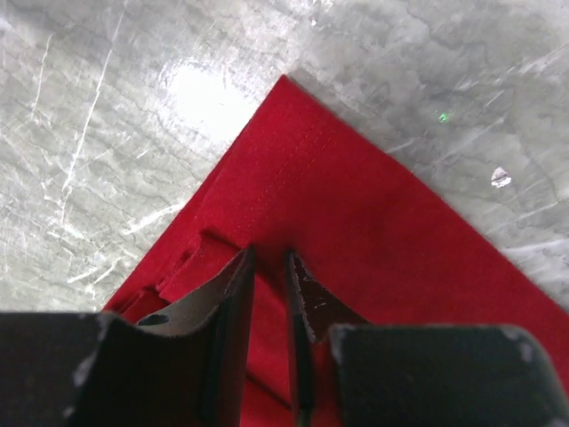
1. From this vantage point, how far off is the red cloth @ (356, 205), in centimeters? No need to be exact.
14 centimeters
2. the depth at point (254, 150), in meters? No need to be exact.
0.13 meters
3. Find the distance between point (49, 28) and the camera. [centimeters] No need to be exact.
13 centimeters
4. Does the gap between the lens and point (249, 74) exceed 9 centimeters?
Yes
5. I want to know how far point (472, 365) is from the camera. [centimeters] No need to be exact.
3 centimeters
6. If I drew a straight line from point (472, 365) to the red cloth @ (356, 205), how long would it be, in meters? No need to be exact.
0.11 meters
